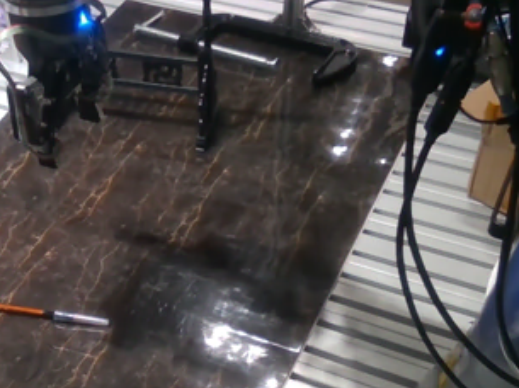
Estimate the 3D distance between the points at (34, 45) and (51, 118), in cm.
7.5
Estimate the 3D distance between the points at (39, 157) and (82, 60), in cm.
10.4
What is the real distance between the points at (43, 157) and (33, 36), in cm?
12.3
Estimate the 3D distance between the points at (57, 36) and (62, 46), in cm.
1.1
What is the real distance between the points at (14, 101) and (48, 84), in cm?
3.8
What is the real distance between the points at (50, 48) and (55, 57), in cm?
1.0
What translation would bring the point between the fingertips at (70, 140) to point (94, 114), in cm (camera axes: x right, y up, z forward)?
2.3, 3.2, 2.0
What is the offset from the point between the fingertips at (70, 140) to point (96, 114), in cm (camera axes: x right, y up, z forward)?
2.5, 3.2, 1.9
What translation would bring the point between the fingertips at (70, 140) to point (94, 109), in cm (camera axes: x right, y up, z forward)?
2.4, 3.6, 1.5
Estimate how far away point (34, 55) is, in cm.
72.1
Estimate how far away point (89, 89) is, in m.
0.831
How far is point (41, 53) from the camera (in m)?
0.717
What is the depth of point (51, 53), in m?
0.717
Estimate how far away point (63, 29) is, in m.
0.703
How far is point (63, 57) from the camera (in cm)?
72.1
